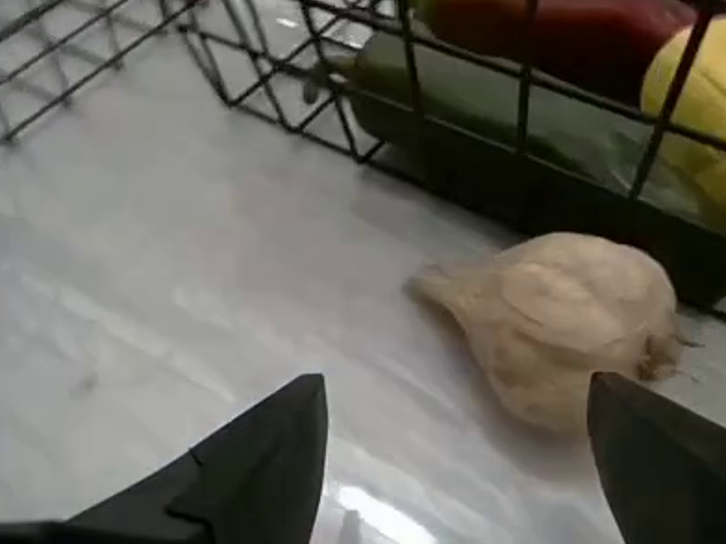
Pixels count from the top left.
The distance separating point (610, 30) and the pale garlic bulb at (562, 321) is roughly five inches.
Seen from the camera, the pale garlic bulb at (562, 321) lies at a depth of five inches.
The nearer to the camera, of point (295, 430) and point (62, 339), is point (295, 430).
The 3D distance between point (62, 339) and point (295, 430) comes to five inches.
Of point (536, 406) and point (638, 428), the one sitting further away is point (536, 406).
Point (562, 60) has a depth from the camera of eight inches.
